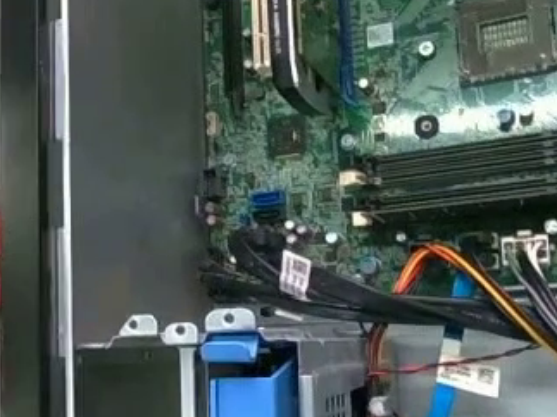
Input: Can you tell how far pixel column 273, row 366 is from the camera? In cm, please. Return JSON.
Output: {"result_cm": 21.9}
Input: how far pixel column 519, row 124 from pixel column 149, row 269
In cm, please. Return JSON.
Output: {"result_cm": 18.3}
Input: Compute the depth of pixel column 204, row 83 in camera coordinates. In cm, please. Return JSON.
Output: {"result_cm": 39.9}
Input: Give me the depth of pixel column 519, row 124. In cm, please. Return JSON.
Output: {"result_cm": 33.3}
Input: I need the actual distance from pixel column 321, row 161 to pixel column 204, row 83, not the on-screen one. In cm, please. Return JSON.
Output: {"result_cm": 8.7}
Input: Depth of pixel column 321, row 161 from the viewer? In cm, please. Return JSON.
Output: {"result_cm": 36.5}
